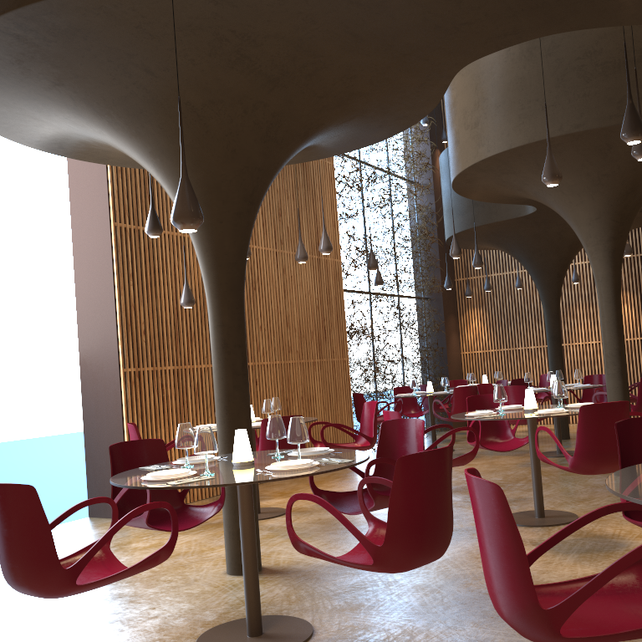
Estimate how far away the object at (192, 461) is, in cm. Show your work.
Opposite edges: (171, 463), (219, 456)
True size ≈ 34.1 cm
Size in the image = √((219 - 171)² + (463 - 456)²) = 49 px
Focal length ≈ 740 px
Distance from the camera = focal length · true size / size in the image = 740 · 34.1 / 49 = 515.0 cm
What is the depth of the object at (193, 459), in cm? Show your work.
Opposite edges: (172, 462), (218, 456)
True size ≈ 32.5 cm
Size in the image = √((218 - 172)² + (462 - 456)²) = 46 px
Distance from the camera = focal length · true size / size in the image = 740 · 32.5 / 46 = 522.8 cm
